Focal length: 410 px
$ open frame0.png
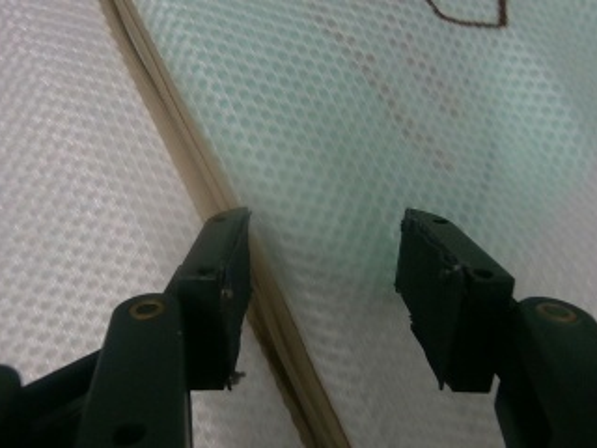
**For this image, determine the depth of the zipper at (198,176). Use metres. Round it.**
0.13 m

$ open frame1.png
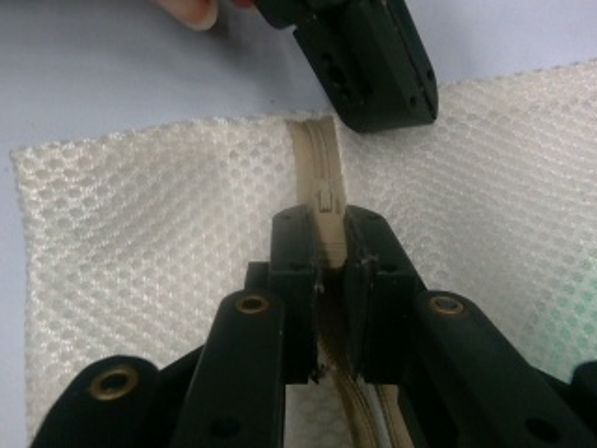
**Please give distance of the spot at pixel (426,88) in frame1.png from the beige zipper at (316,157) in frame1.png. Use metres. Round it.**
0.03 m

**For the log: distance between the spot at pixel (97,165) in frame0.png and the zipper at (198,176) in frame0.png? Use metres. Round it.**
0.03 m

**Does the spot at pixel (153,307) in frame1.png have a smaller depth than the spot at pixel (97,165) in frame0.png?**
Yes

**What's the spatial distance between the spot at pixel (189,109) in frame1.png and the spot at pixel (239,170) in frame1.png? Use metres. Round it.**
0.03 m

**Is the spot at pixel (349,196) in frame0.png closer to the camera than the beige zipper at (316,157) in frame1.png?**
No

